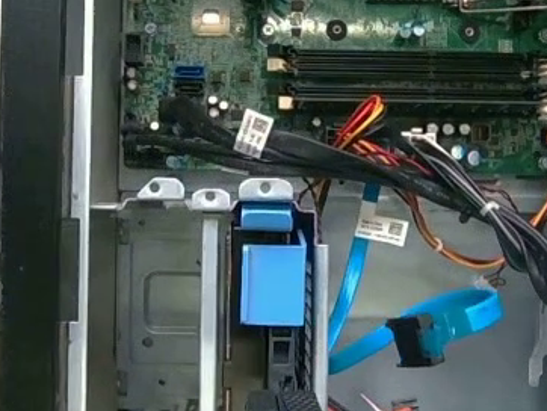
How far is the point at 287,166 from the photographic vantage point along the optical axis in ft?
0.886

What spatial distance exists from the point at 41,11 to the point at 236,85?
0.167 meters

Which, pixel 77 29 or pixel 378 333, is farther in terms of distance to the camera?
pixel 378 333

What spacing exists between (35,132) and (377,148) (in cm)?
16.9

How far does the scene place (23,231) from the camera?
17.4cm

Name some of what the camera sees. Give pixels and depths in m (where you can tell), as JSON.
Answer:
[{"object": "blue carrier", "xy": [271, 272], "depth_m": 0.196}, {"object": "light blue cable", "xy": [425, 331]}]

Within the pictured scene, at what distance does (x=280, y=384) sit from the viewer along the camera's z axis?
0.200 metres

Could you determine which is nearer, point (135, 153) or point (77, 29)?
point (77, 29)

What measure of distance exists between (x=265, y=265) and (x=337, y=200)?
0.535 feet

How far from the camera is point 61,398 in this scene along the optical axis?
0.582 feet

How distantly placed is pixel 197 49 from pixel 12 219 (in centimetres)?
18.6

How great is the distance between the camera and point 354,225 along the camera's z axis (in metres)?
0.354

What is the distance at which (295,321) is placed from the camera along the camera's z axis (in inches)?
7.74

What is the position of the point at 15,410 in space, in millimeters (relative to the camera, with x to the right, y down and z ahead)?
(-76, 60, 173)

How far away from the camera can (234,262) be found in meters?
0.199

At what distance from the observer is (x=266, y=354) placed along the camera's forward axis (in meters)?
0.202

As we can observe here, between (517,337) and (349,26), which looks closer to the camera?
(349,26)

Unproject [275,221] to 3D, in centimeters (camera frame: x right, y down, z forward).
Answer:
(0.1, 0.5, 19.2)
